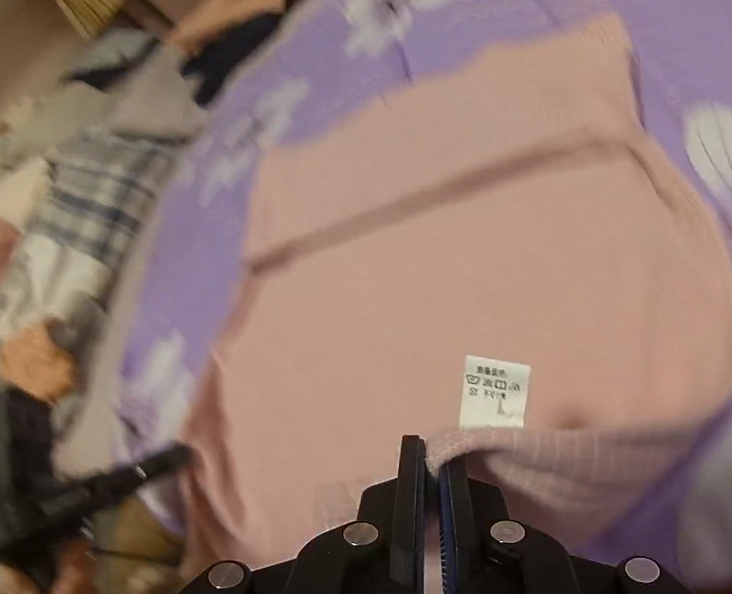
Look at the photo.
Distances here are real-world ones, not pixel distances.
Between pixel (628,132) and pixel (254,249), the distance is 308mm.
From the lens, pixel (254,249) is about 382mm away.
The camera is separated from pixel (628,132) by 209mm.
